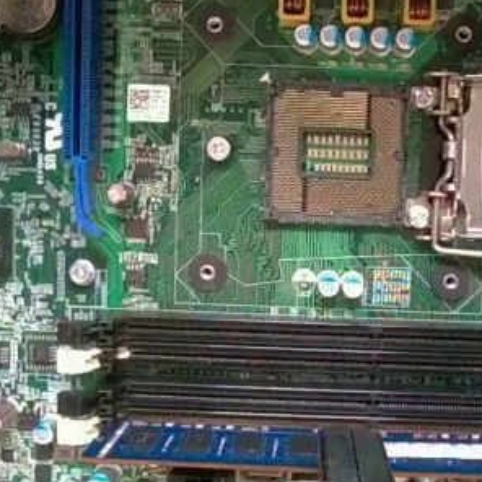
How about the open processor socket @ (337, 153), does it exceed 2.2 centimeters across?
Yes

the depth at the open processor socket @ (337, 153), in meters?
Close to 0.194 meters.

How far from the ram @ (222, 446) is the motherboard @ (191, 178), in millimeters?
About 80 millimeters apart.

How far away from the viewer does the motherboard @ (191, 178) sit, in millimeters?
Maybe 197 millimeters.

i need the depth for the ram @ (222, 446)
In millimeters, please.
Around 183 millimeters.

